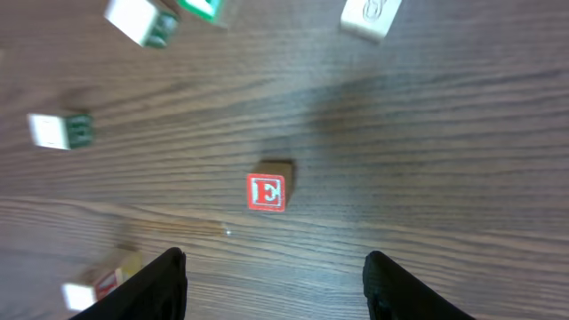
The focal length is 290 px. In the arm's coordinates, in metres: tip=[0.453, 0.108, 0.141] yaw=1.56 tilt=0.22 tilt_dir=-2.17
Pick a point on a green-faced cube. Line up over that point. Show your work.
Green-faced cube: at (60, 132)
Where the gripper would land: (317, 148)
Gap right in the image ≈ -0.218 m
Gap up in the image ≈ 0.009 m
Image right, in the arm's axes = (cos(yaw), sin(yaw)) = (cos(1.56), sin(1.56)) = (0.011, 1.000)
Image up, in the arm's axes = (-sin(yaw), cos(yaw)) = (-1.000, 0.011)
Move = gap right × image right + gap up × image up = -0.218 × (0.011, 1.000) + 0.009 × (-1.000, 0.011) = (-0.011, -0.218) m
Goal = tip + move = (0.453, 0.108) + (-0.011, -0.218) = (0.442, -0.110) m
Distance to move = √((-0.011)² + (-0.218)²) = 0.218 m
Lined up to begin with (within 0.02 m)? 0.218 ≥ 0.02, so no
